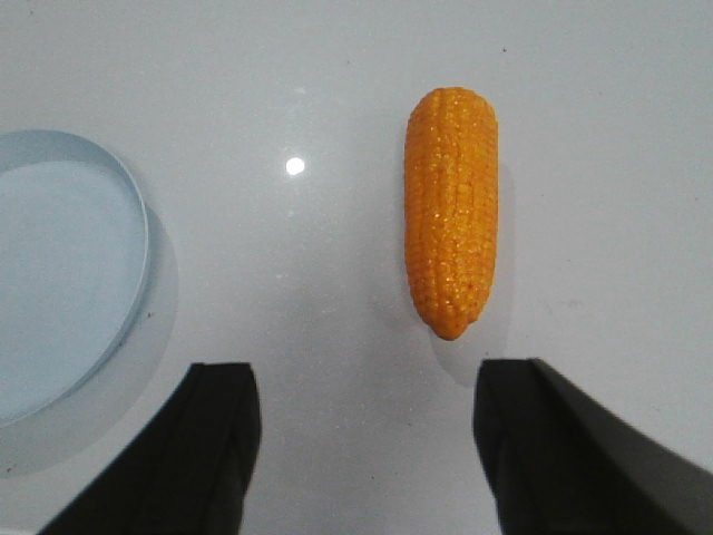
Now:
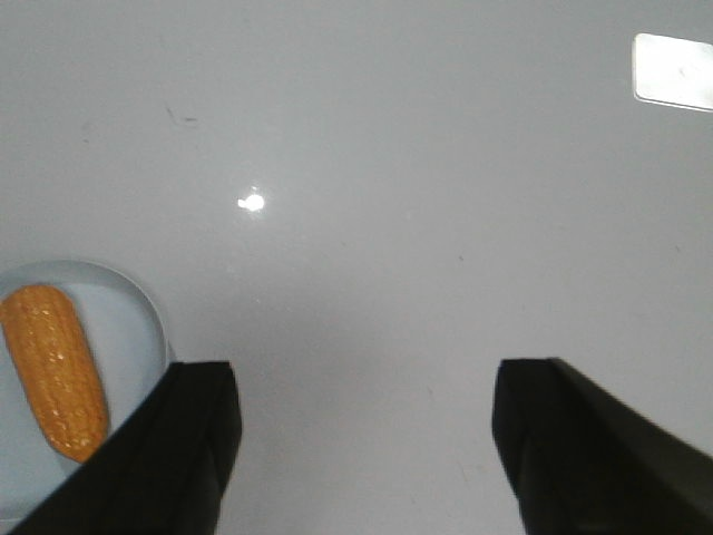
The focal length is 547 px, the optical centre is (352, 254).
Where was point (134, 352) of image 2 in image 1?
[109, 224]
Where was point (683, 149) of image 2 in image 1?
out of view
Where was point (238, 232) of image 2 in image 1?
[216, 69]
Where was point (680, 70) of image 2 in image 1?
out of view
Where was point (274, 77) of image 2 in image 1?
out of view
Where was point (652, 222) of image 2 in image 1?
out of view
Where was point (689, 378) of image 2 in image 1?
out of view
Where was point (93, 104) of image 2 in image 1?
out of view
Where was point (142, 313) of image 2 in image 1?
[113, 180]
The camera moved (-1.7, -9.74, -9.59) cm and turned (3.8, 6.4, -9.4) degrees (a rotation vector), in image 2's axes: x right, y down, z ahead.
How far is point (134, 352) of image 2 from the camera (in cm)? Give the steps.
In image 1: (109, 224)
Lens distortion: small
With the camera's turn undone = (109, 224) rotated by (-3.8, -6.4, 9.4) degrees = (39, 213)
Shift in y = 213 - 352 = -139 px
Pixels from centre = 213 - 254 = -41 px
Depth = (focal length * move down - pixels from centre * move ahead) / shift = (547 * (-9.74) - (-41) * (-9.59)) / (-139) = (-5327.78 - 393.19) / (-139) = -5720.97 / (-139) = 41.2 cm
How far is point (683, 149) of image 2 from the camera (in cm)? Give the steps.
In image 1: out of view, so can't triangulate
Estimated depth: about 51.7 cm
